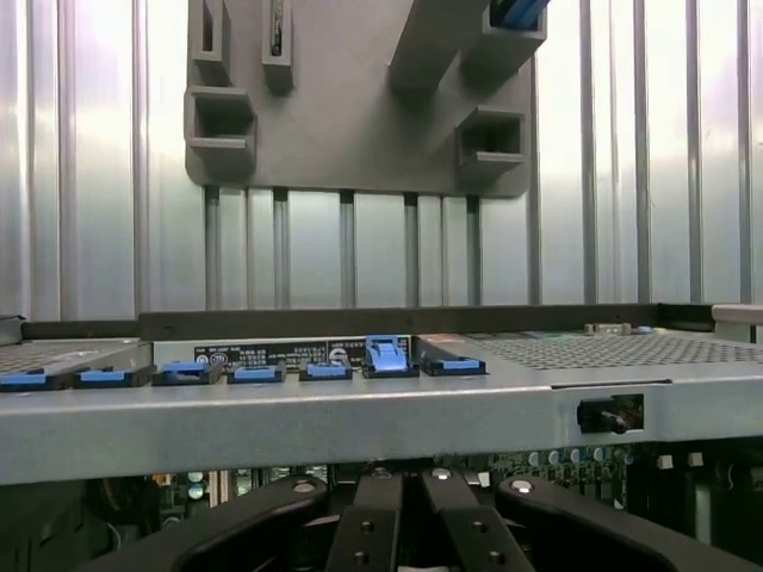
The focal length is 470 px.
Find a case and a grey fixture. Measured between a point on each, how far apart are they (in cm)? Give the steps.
Case: at (357, 416), depth ≈ 11.6 cm
Grey fixture: at (345, 130), depth ≈ 28.2 cm
Difference across the image ≈ 12.9 cm
Depth difference = 28.2 - 11.6 = 16.6 cm
Total distance = √(difference across the image² + depth difference²) = √(12.9² + 16.6²) = 21.0 cm
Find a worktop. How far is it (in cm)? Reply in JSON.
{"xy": [94, 179], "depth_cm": 26.5}
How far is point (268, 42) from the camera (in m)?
0.251
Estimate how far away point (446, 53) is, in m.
0.245
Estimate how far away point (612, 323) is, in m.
0.289
